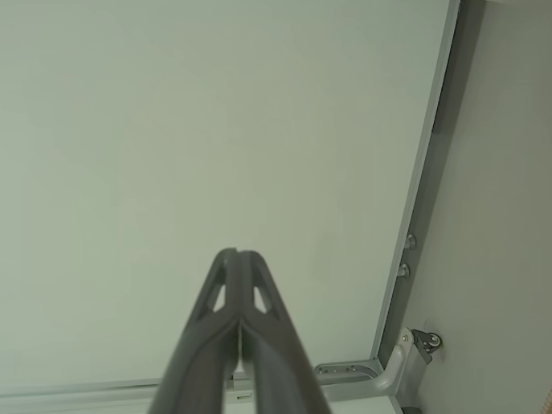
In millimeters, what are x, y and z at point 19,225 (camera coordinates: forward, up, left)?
(761, -37, 532)

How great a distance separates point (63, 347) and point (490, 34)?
3.727 ft

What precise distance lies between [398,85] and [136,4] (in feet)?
1.58

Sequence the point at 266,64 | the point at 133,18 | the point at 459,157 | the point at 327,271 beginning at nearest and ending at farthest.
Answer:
the point at 133,18, the point at 266,64, the point at 459,157, the point at 327,271

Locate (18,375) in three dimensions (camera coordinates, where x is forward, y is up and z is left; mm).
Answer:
(953, -449, 684)

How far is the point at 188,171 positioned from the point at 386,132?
393 millimetres

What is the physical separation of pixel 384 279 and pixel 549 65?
0.55 meters

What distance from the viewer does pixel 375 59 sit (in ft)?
2.43

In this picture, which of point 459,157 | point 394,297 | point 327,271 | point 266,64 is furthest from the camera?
point 394,297

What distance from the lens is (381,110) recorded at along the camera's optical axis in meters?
0.79

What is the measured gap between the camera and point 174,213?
813mm

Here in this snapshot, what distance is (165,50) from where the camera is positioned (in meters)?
0.67

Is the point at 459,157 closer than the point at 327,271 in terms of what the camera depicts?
Yes

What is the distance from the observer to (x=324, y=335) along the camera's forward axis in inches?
41.40

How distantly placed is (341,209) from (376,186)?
3.32 inches

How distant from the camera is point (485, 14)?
2.447 ft

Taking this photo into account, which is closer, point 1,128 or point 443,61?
point 1,128

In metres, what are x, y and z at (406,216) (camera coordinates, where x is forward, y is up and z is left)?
(0.913, -0.022, -0.285)

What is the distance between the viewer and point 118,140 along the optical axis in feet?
2.37

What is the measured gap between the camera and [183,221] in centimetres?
82.6

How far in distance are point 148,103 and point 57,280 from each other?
460mm

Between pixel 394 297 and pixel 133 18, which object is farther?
pixel 394 297

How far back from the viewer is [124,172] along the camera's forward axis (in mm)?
753
